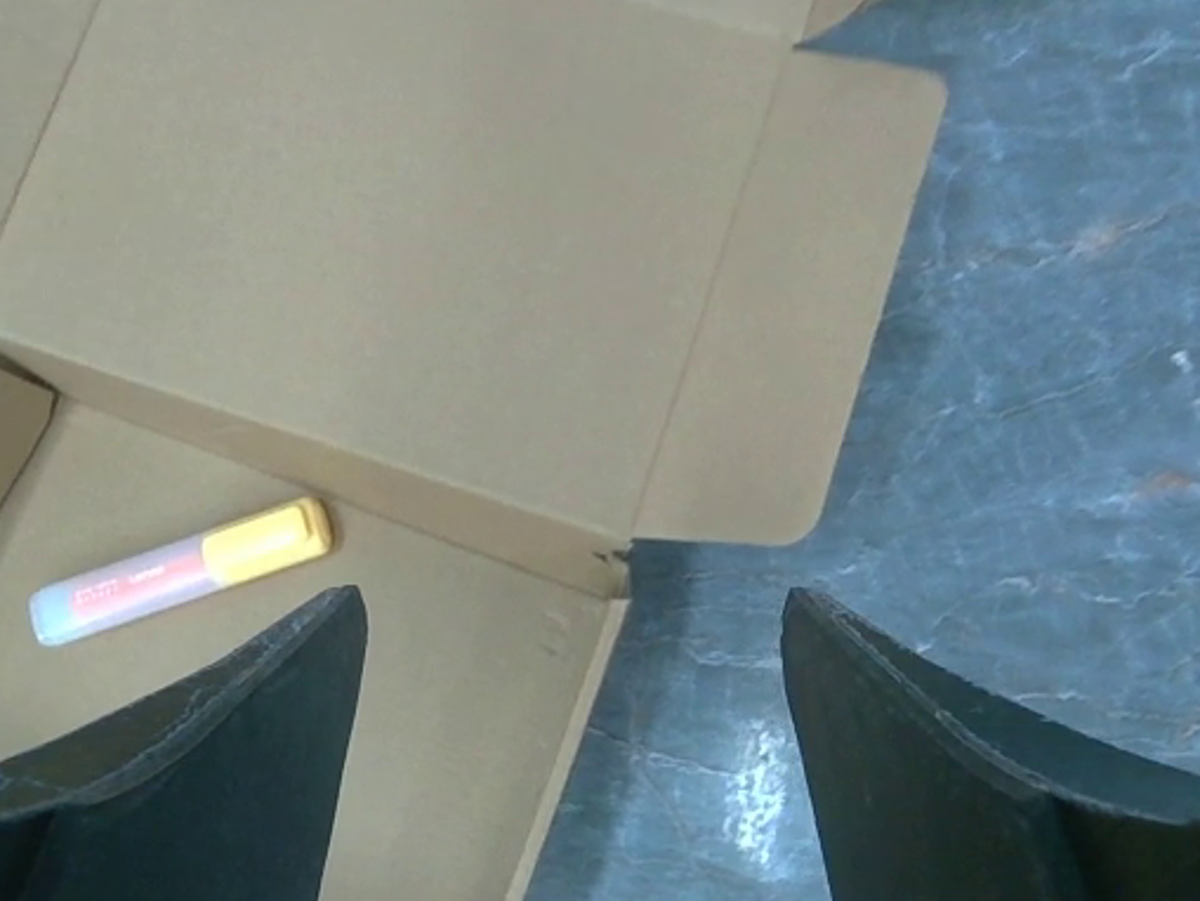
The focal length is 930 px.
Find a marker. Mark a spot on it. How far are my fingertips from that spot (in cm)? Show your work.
Where the fingertips would meet: at (570, 610), depth ≈ 14.9 cm
Marker: at (182, 576), depth ≈ 34.2 cm
Ahead = object depth − fingertip depth = 34.2 − 14.9 = 19.3 cm
Right of the fingertips ≈ -14.7 cm
Down from the fingertips ≈ 1.5 cm
Distance = √(ahead² + right² + down²) = √(19.3² + (-14.7)² + 1.5²) = 24.3 cm
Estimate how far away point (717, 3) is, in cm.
30.8
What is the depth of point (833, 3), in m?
0.30
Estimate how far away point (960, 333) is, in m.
0.36
